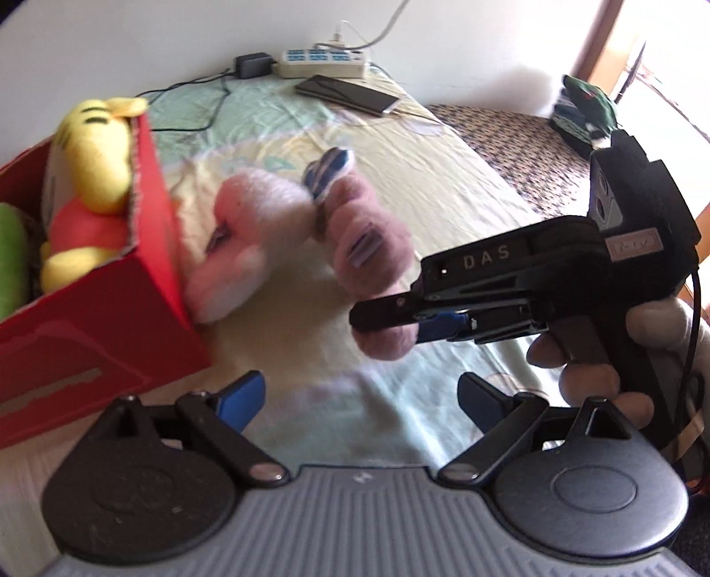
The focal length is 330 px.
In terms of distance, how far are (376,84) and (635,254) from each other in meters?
0.546

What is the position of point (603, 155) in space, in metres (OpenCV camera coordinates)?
(0.123, -0.072, 0.127)

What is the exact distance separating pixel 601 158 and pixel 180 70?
26.25 inches

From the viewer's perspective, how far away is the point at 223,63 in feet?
1.567

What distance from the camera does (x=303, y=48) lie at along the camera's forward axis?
52.8 centimetres

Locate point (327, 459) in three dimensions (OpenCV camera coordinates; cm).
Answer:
(-2.5, 10.7, 19.6)

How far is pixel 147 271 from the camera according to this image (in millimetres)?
123

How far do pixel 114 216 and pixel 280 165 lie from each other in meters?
0.237

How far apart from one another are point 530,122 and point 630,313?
39.35 inches

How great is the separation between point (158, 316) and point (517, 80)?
3.724 ft

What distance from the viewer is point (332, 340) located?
0.243 meters

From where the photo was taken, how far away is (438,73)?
71.3 cm

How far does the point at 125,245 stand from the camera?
135 millimetres

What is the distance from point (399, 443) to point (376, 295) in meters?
0.102

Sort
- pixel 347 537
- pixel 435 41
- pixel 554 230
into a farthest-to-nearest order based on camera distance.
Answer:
pixel 435 41, pixel 554 230, pixel 347 537

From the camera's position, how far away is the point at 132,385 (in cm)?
17.8

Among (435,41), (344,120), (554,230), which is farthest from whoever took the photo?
(435,41)

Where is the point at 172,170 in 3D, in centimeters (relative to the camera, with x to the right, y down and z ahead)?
(-23.0, -14.8, 32.4)

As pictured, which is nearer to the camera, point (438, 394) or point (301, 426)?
point (301, 426)

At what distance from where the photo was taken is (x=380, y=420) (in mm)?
215

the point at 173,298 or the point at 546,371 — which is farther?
the point at 546,371

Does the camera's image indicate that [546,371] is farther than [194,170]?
No

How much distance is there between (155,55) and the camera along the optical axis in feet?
1.266
